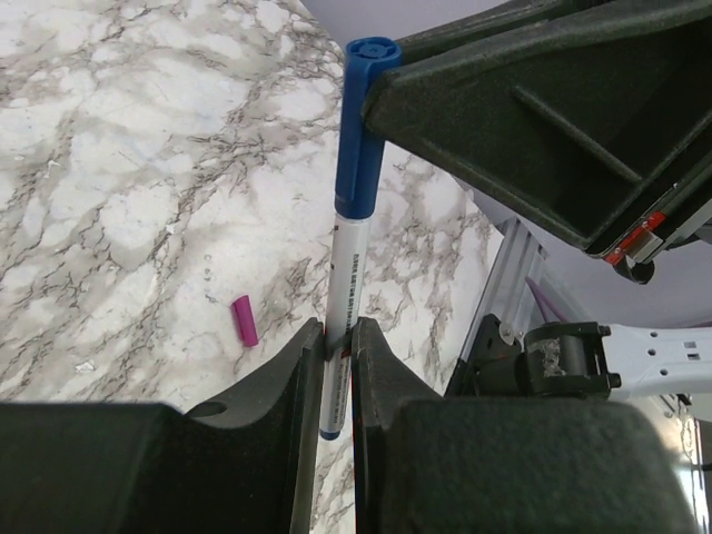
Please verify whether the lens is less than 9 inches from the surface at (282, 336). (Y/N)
N.
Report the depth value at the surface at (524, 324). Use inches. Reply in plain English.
The depth of the surface at (524, 324) is 23.9 inches.
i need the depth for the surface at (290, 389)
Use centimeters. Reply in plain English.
Seen from the camera, the surface at (290, 389) lies at a depth of 8.6 centimeters.
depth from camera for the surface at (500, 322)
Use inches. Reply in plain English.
The surface at (500, 322) appears at a camera distance of 22.2 inches.
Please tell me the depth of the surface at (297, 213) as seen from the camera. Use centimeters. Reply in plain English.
The distance from the camera to the surface at (297, 213) is 43.6 centimeters.
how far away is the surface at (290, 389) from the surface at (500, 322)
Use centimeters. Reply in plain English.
The real-world distance between the surface at (500, 322) and the surface at (290, 389) is approximately 51.7 centimeters.
